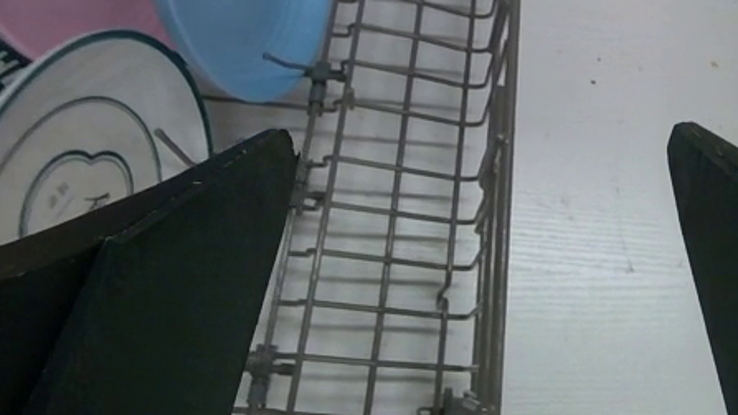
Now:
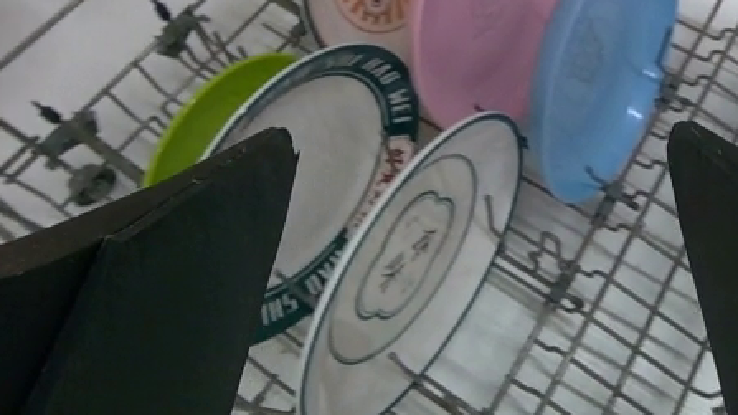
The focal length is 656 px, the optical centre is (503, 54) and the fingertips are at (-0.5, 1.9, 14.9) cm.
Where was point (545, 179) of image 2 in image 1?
[214, 83]
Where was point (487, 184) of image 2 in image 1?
[158, 119]
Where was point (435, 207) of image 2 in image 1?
[90, 168]
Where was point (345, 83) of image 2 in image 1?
out of view
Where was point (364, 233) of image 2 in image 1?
out of view
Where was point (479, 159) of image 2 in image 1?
[129, 95]
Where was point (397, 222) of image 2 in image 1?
[29, 200]
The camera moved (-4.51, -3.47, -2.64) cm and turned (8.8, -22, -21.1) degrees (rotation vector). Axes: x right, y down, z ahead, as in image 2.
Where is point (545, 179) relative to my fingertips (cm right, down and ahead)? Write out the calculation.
In image 1: (214, 83)
Lens distortion: small
With the camera's turn undone = (214, 83) rotated by (-8.8, 22, 21.1) degrees = (467, 123)
Disparity in x = 467 − 545 = -78 px
Pixels from centre = 467 − 503 = -36 px
Depth = (focal length × move right − pixels from centre × move ahead) ÷ disparity = (656 × (-4.51) − (-36) × (-2.64)) ÷ (-78) = (-2958.56 − 95.04) ÷ (-78) = -3053.6 ÷ (-78) = 39.1 cm
Right of the camera = (x − centre x) × depth ÷ focal length = (545 − 503) × 39.1 ÷ 656 = 2.5 cm
Down from the camera = (y − centre y) × depth ÷ focal length = (179 − 54) × 39.1 ÷ 656 = 7.5 cm
From the fingertips = (right, down, depth) − fingertips = (2.5, 7.5, 39.1) − (-0.5, 1.9, 14.9) = (3.0, 5.6, 24.2) cm
If I closed now, would that point be between the fingertips? no
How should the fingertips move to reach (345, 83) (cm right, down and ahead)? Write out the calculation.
In image 1: out of view, so can't triangulate
Depth by eye ≈ 39.0 cm
Right of the camera = (x − centre x) × depth ÷ focal length = (345 − 503) × 39.0 ÷ 656 = -9.4 cm
Down from the camera = (y − centre y) × depth ÷ focal length = (83 − 54) × 39.0 ÷ 656 = 1.7 cm
From the fingertips = (right, down, depth) − fingertips = (-9.4, 1.7, 39.0) − (-0.5, 1.9, 14.9) = (-8.9, -0.2, 24.1) cm
If I closed now, would that point be between the fingertips? no
